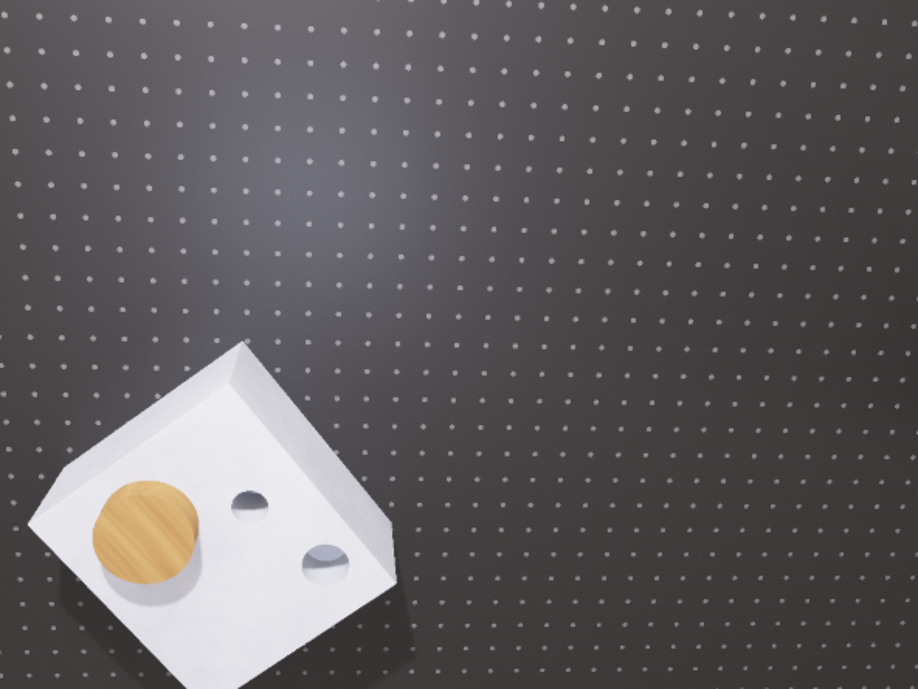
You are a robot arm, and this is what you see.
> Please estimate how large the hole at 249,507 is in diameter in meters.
0.015 metres
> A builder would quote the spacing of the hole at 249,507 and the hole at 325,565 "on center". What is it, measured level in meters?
0.042 metres
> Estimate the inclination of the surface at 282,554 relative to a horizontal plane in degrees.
0°
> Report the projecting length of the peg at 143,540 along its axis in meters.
0.013 metres
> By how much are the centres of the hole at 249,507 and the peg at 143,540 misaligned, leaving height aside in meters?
0.041 metres
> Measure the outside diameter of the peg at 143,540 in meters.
0.040 metres
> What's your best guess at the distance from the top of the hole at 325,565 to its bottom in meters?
0.020 metres
